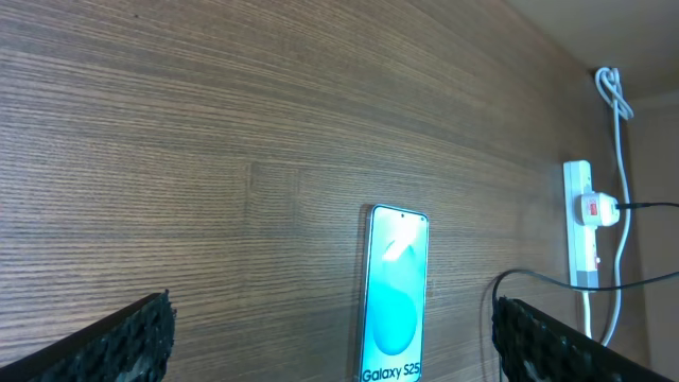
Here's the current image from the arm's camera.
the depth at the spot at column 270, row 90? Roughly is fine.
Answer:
0.24 meters
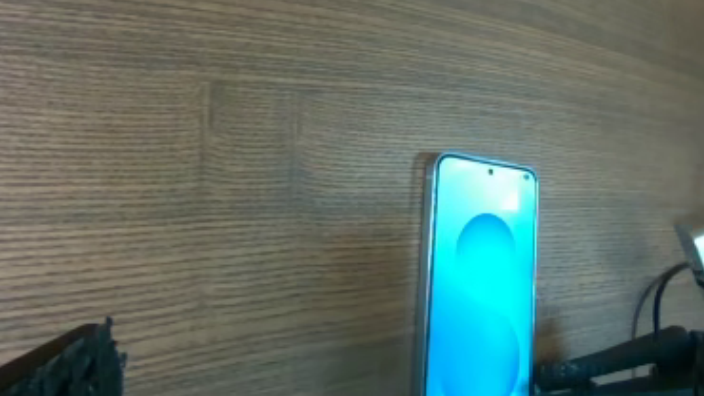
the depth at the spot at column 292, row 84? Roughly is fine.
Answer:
0.25 meters
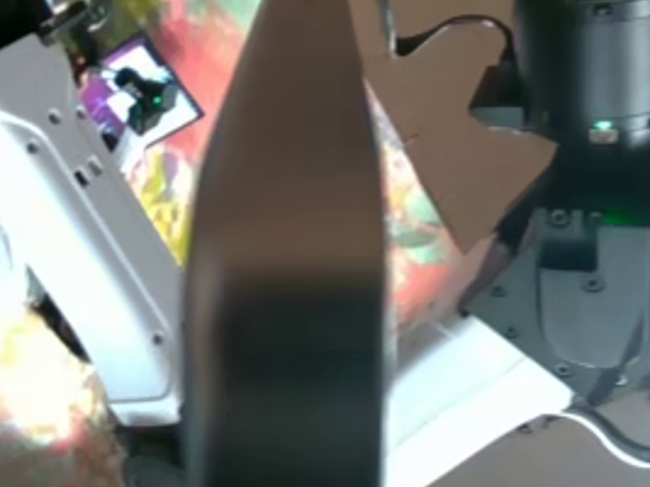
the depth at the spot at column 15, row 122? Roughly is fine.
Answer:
0.33 meters
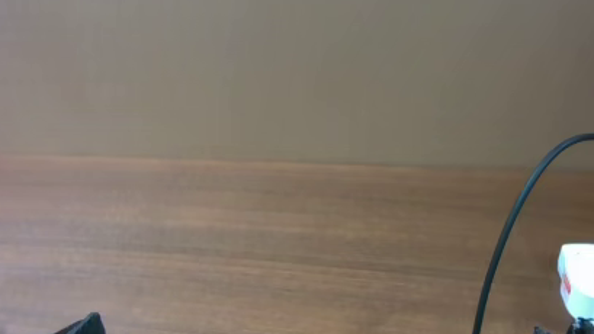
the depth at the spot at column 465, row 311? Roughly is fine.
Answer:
0.36 meters
